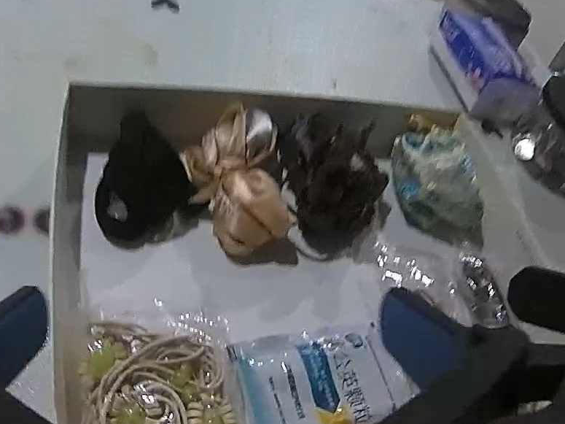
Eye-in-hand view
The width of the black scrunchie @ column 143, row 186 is 63 mm.
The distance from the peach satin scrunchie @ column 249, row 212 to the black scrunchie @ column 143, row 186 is 65 mm.
